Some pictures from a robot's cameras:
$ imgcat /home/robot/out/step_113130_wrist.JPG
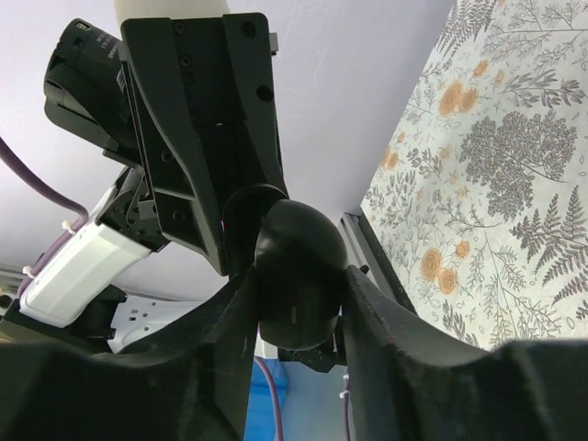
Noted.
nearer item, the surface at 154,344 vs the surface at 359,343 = The surface at 154,344
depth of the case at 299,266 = 0.12 m
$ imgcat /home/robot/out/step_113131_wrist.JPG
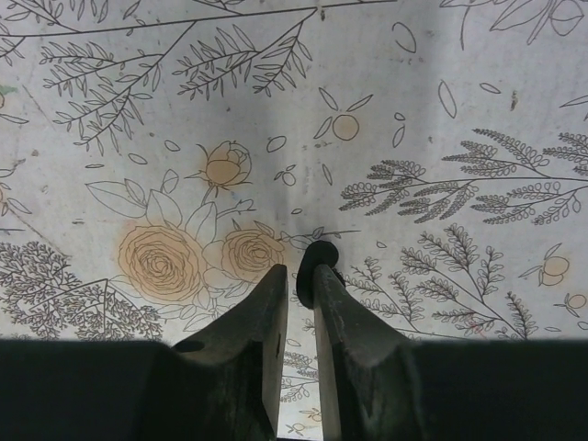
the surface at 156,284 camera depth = 0.18 m
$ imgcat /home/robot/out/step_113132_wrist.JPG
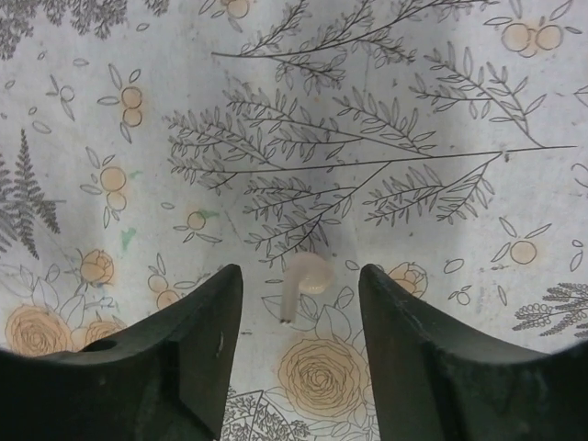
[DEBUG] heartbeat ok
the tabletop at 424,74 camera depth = 0.14 m
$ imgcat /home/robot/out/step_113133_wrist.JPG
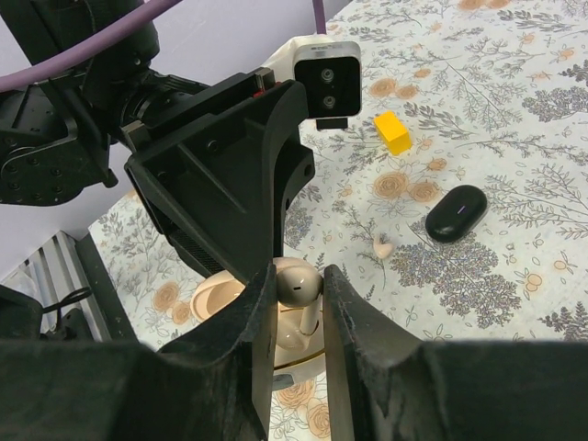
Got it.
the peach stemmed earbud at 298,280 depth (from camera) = 0.14 m
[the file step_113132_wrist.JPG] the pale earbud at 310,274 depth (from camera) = 0.17 m
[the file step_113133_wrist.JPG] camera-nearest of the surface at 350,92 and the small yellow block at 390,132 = The surface at 350,92
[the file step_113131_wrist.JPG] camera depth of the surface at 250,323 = 0.09 m
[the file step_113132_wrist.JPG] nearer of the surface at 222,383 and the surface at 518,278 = The surface at 222,383
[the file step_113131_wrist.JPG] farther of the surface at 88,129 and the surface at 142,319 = The surface at 142,319
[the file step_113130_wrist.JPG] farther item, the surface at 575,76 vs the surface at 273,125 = The surface at 575,76
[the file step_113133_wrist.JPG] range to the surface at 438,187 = 0.42 m
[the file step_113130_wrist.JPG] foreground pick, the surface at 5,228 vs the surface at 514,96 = The surface at 514,96
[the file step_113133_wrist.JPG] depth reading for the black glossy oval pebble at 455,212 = 0.37 m
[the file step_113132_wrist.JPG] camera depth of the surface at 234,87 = 0.16 m
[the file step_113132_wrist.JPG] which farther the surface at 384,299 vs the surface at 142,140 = The surface at 142,140
